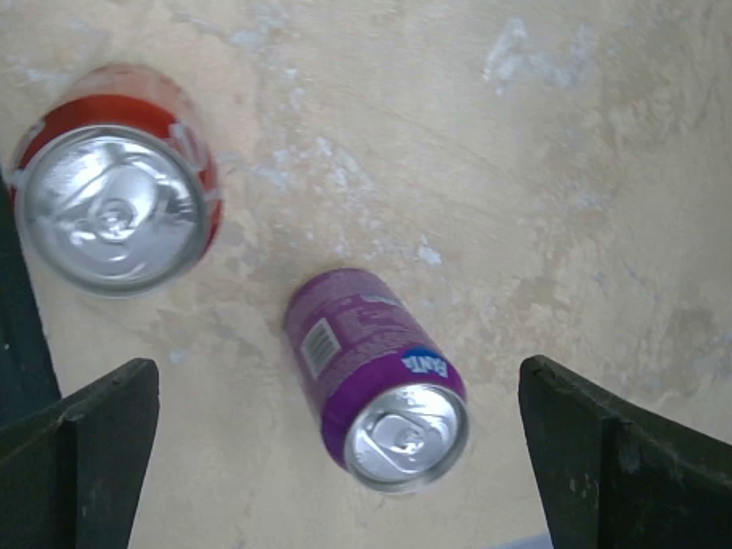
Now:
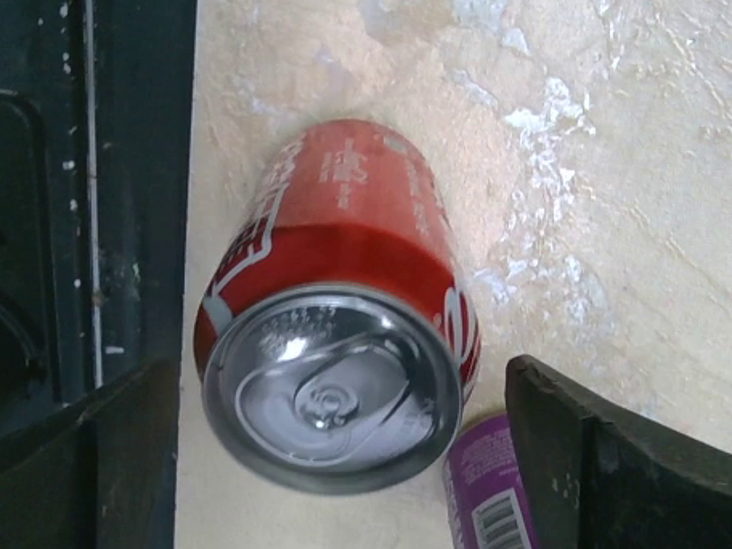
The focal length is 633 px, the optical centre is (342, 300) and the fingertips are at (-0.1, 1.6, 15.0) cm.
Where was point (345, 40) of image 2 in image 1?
[87, 7]
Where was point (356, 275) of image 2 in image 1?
[101, 120]
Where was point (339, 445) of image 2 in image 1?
[134, 254]
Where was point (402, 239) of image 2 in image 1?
[134, 99]
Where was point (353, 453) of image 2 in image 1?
[146, 260]
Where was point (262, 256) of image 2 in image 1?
[38, 132]
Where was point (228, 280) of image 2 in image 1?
[21, 157]
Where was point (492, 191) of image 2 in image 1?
[240, 100]
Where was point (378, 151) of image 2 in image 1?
[126, 72]
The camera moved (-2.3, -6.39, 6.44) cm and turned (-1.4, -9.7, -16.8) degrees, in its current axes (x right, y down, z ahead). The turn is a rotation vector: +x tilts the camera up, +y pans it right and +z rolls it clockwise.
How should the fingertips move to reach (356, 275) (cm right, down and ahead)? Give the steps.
Match in image 1: (101, 120)
Lens distortion: small
Without the rotation = (101, 120) rotated by (1.4, 9.7, 16.8) degrees = (276, 66)
Shift in y = 66 - 275 = -209 px
Pixels from centre = 66 - 300 = -234 px
Depth = (focal length × move down - pixels from centre × move ahead) / shift = (633 × (-6.39) - (-234) × 6.44) / (-209) = (-4044.87 - (-1506.96)) / (-209) = -2537.91 / (-209) = 12.1 cm
Right of the camera = (x - centre x) × depth / focal length = (356 - 342) × 12.1 / 633 = 0.3 cm
Down from the camera = (y - centre y) × depth / focal length = (275 - 300) × 12.1 / 633 = -0.5 cm
Offset = (right, down, depth) - fingertips = (0.3, -0.5, 12.1) - (-0.1, 1.6, 15.0) = (0.4, -2.1, -2.9) cm
Between the fingers? no
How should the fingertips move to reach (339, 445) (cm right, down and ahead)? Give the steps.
Match in image 1: (134, 254)
Lens distortion: small
Without the rotation = (134, 254) rotated by (1.4, 9.7, 16.8) degrees = (269, 200)
Shift in y = 200 - 445 = -245 px
Pixels from centre = 200 - 300 = -100 px
Depth = (focal length × move down - pixels from centre × move ahead) / shift = (633 × (-6.39) - (-100) × 6.44) / (-245) = (-4044.87 - (-644)) / (-245) = -3400.87 / (-245) = 13.9 cm
Right of the camera = (x - centre x) × depth / focal length = (339 - 342) × 13.9 / 633 = -0.1 cm
Down from the camera = (y - centre y) × depth / focal length = (445 - 300) × 13.9 / 633 = 3.2 cm
Offset = (right, down, depth) - fingertips = (-0.1, 3.2, 13.9) - (-0.1, 1.6, 15.0) = (0.0, 1.6, -1.1) cm
Between the fingers? yes
